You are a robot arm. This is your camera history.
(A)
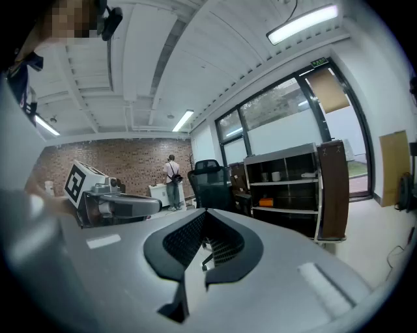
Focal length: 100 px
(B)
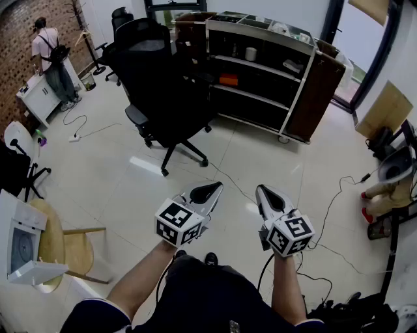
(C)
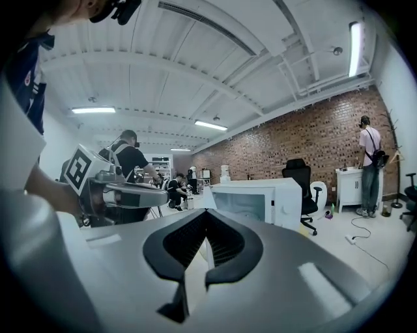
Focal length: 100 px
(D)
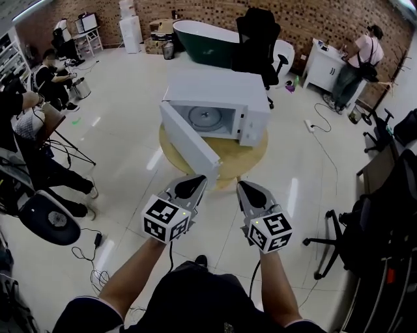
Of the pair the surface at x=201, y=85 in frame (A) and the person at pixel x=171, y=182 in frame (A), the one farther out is the person at pixel x=171, y=182 in frame (A).
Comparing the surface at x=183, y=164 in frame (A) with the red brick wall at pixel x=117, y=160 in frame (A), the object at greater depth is the surface at x=183, y=164 in frame (A).
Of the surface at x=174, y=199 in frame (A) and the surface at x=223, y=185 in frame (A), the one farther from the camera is the surface at x=174, y=199 in frame (A).
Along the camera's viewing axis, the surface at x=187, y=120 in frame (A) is 3.35 m out.
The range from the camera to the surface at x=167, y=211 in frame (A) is 2.63 m.
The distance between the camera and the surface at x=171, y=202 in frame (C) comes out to 2.88 m.
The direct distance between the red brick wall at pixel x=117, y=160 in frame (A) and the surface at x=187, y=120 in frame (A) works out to 2.67 m.
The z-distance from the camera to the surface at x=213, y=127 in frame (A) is 3.05 m.
